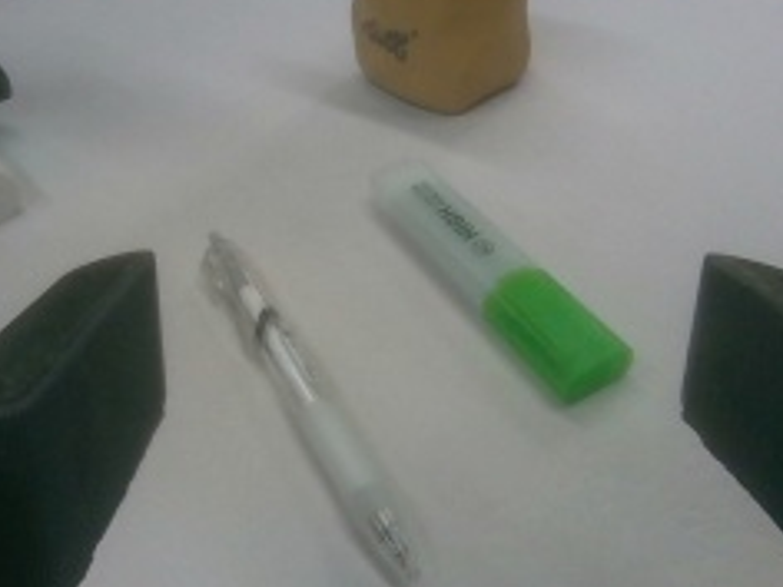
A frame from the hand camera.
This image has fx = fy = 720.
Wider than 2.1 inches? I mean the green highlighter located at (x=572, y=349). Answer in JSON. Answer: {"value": false}
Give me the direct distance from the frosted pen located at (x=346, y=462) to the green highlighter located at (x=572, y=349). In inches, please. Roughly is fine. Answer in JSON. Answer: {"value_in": 3}
